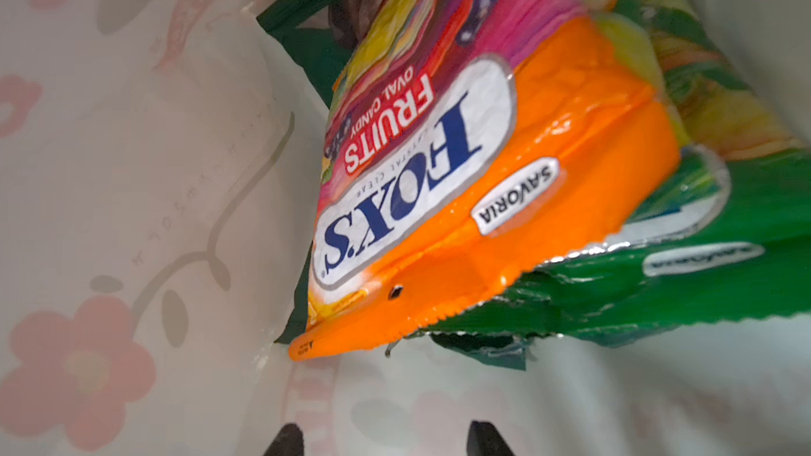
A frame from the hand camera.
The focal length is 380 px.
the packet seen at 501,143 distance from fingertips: 7.4 centimetres.
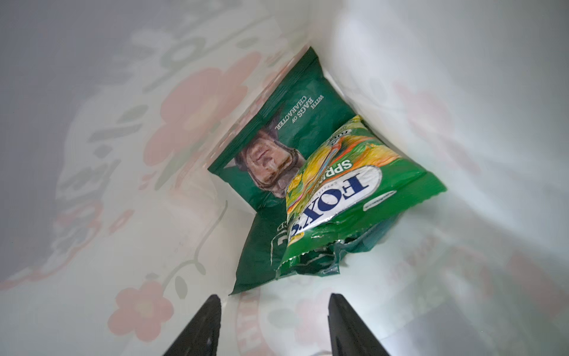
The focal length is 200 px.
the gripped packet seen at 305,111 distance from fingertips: 18.6 centimetres.
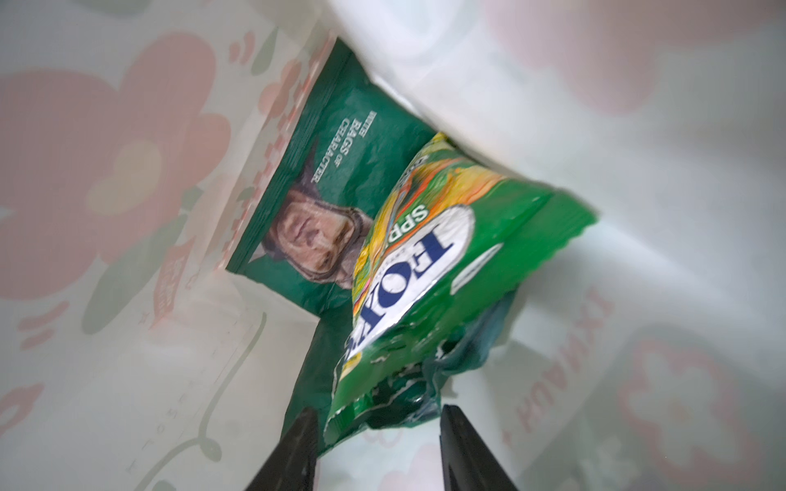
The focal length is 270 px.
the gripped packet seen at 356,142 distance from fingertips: 15.3 centimetres.
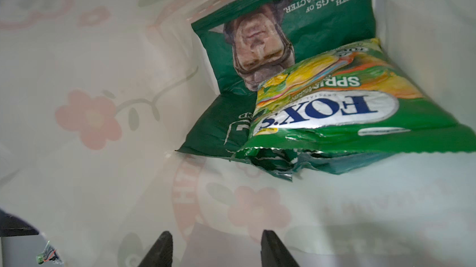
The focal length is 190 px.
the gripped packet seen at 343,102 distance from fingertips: 12.0 centimetres.
